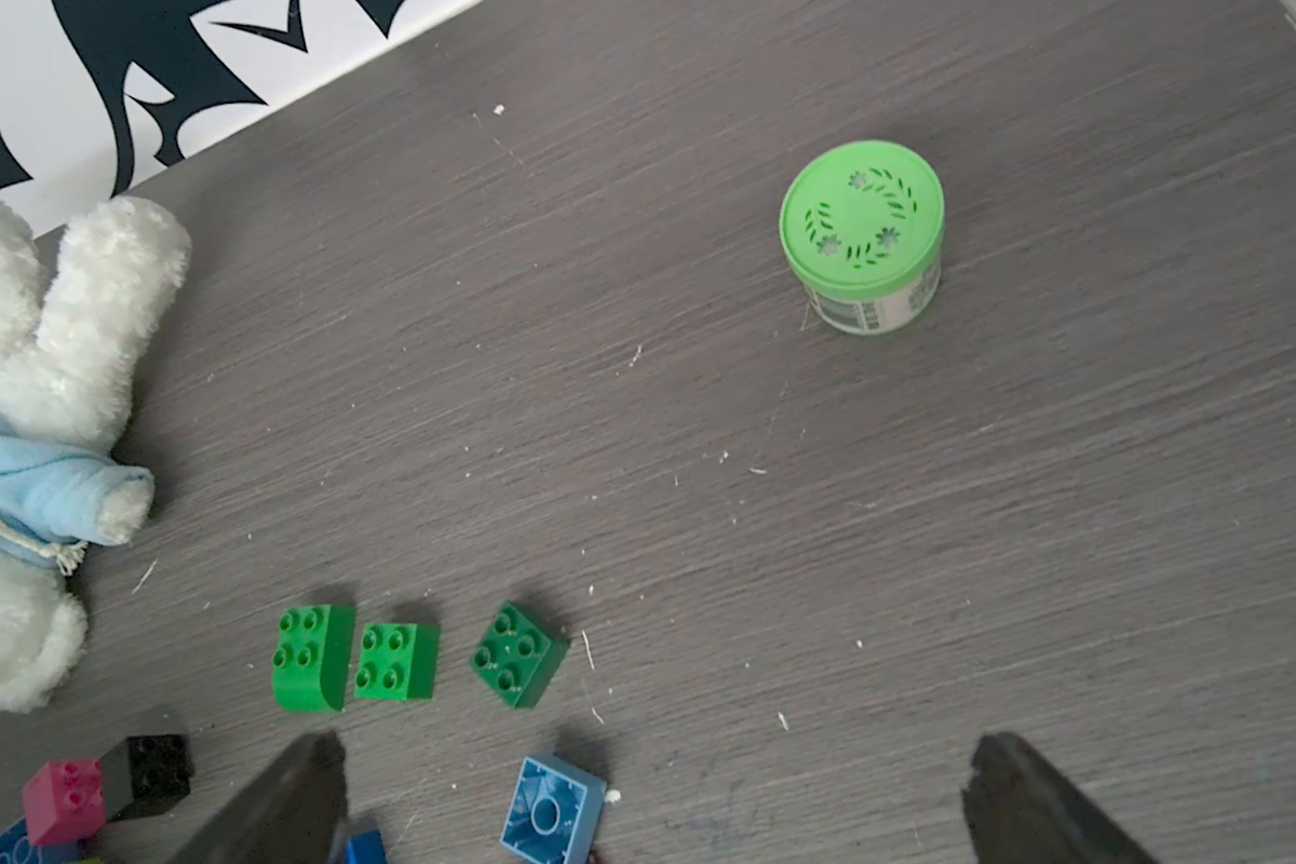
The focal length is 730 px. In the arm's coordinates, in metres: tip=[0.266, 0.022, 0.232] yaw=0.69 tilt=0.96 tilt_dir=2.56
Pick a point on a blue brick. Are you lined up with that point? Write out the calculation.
Blue brick: at (561, 799)
Spot straight below the gripper: (897, 737)
Gap right in the picture: about -0.134 m
Gap up in the picture: about -0.023 m
Picture right, in the arm's axes = (cos(yaw), sin(yaw)) = (cos(0.69), sin(0.69)) = (0.771, 0.637)
Picture up, in the arm's axes = (-sin(yaw), cos(yaw)) = (-0.637, 0.771)
Move = gap right * picture right + gap up * picture up = -0.134 * (0.771, 0.637) + (-0.023) * (-0.637, 0.771) = (-0.089, -0.103) m
Target = tip + move = (0.266, 0.022) + (-0.089, -0.103) = (0.177, -0.081) m
Length of the move = sqrt((-0.089)^2 + (-0.103)^2) = 0.136 m
Lined up (within 0.02 m)? 0.136 >= 0.02, so no
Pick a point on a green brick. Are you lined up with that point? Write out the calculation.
Green brick: at (309, 664)
Spot straight below the gripper: (897, 737)
Gap right in the picture: about -0.279 m
Gap up in the picture: about 0.027 m
Picture right, in the arm's axes = (cos(yaw), sin(yaw)) = (cos(0.69), sin(0.69)) = (0.771, 0.637)
Picture up, in the arm's axes = (-sin(yaw), cos(yaw)) = (-0.637, 0.771)
Move = gap right * picture right + gap up * picture up = -0.279 * (0.771, 0.637) + 0.027 * (-0.637, 0.771) = (-0.232, -0.157) m
Target = tip + move = (0.266, 0.022) + (-0.232, -0.157) = (0.034, -0.135) m
Length of the move = sqrt((-0.232)^2 + (-0.157)^2) = 0.280 m
Lined up (within 0.02 m)? 0.280 >= 0.02, so no
